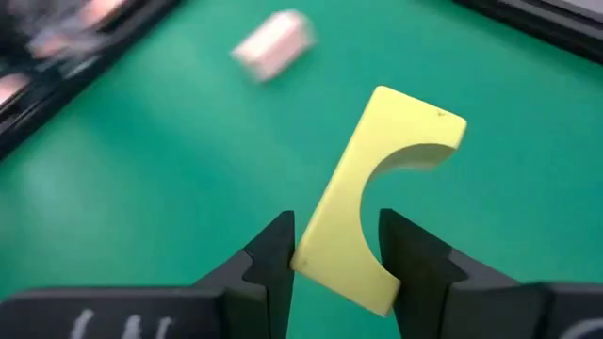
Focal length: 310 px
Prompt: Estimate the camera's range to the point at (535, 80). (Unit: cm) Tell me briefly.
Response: The point at (535, 80) is at a depth of 21.7 cm.

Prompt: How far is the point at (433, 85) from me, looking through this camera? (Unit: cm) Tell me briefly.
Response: The distance between the lens and the point at (433, 85) is 24.0 cm.

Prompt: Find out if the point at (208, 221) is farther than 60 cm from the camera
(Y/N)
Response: N

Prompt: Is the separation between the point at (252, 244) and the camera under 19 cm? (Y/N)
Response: Y

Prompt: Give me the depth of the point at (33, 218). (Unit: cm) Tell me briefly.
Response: The point at (33, 218) is at a depth of 32.5 cm.

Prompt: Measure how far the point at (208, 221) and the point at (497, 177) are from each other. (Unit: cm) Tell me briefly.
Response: The real-world distance between the point at (208, 221) and the point at (497, 177) is approximately 21.9 cm.

